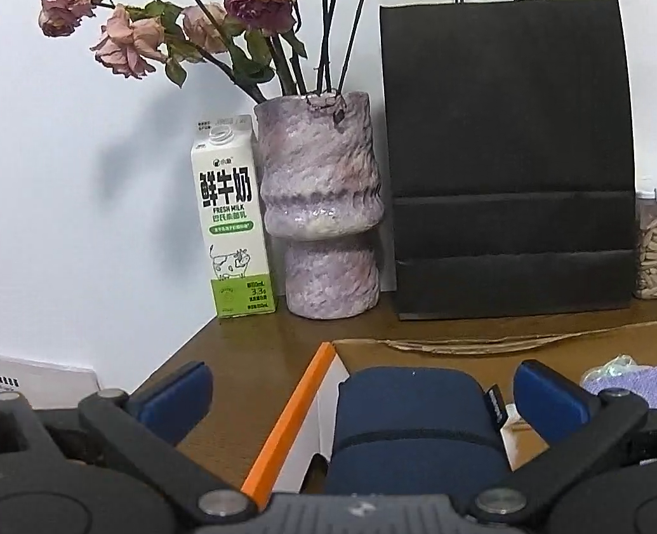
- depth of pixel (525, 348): 276 mm
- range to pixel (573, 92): 404 mm
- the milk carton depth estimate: 546 mm
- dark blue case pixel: (419, 432)
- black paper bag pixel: (506, 158)
